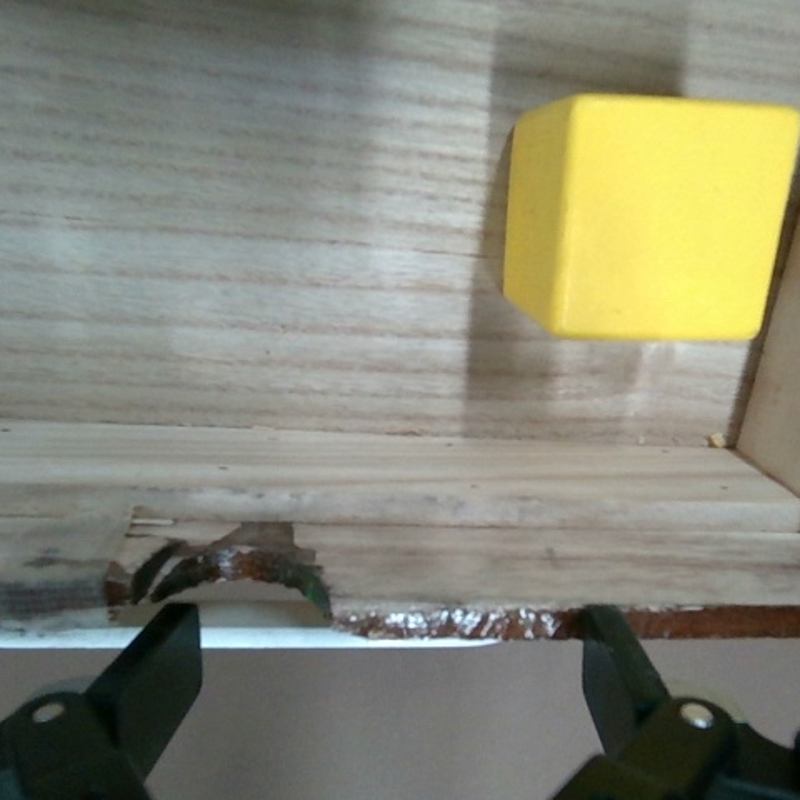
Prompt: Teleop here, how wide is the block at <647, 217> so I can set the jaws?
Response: 0.064 metres

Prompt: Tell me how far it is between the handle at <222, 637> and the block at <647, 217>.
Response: 0.131 metres

